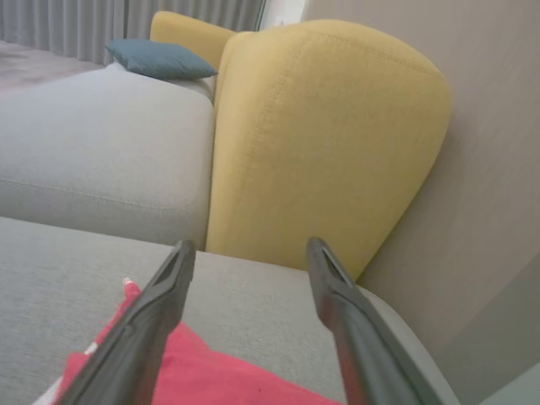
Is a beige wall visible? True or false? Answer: true
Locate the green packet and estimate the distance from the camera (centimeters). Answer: not found
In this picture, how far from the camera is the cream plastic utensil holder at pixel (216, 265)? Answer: cream plastic utensil holder not visible
